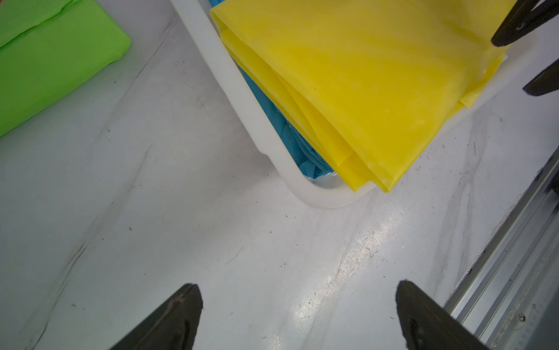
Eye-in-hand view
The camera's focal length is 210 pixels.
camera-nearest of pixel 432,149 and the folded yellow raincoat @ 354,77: The folded yellow raincoat @ 354,77.
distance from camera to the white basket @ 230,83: 14.7 cm.
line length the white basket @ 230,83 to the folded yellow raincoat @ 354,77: 9.1 cm.
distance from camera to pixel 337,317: 23.2 cm.
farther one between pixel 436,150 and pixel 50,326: Pixel 436,150.
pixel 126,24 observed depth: 24.5 cm.
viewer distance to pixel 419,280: 25.6 cm.
